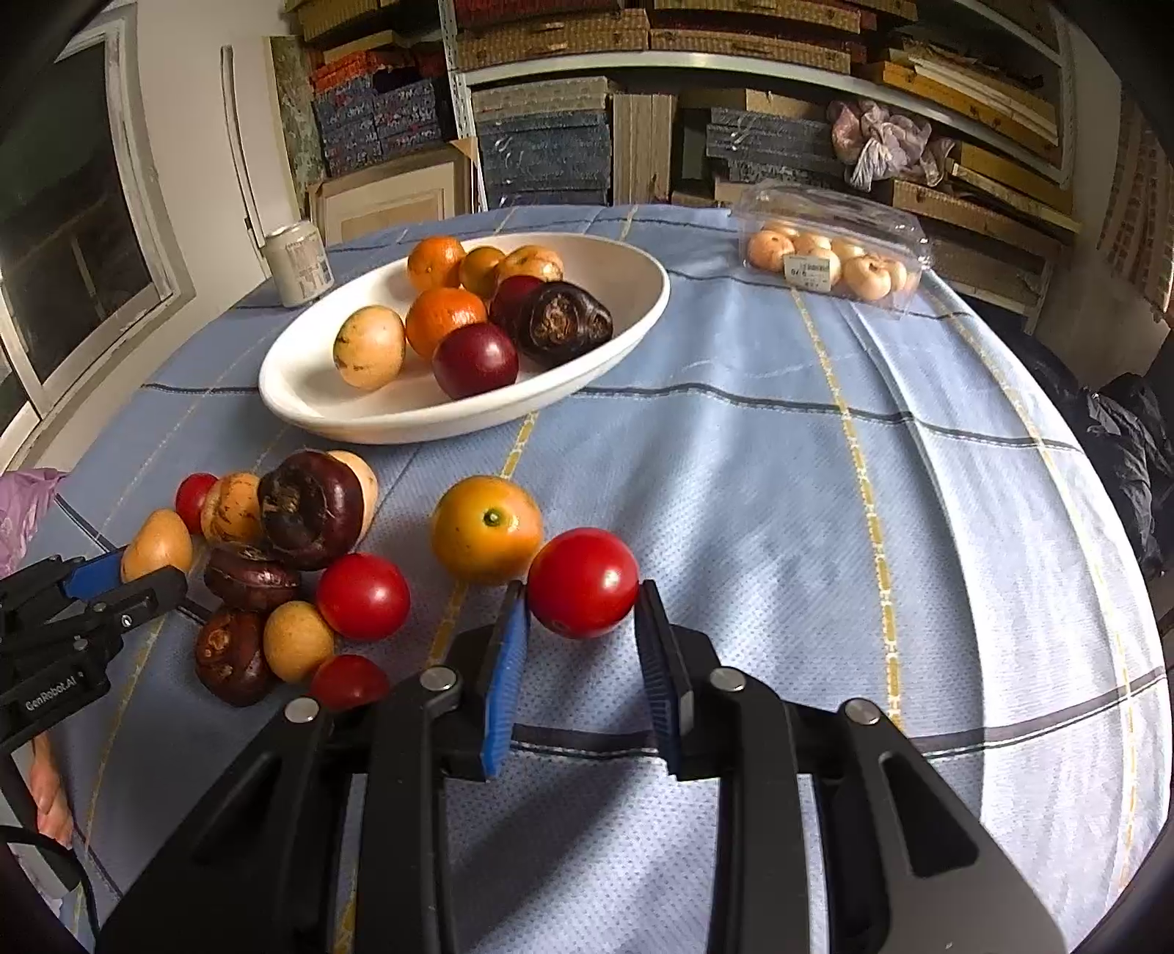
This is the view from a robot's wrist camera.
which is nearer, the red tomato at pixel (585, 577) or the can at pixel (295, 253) the red tomato
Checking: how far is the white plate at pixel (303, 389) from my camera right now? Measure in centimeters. 22.9 centimeters
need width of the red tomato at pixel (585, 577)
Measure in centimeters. 3.0 centimeters
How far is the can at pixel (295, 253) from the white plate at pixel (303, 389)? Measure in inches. 9.8 inches
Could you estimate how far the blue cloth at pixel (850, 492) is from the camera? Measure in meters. 0.168 meters
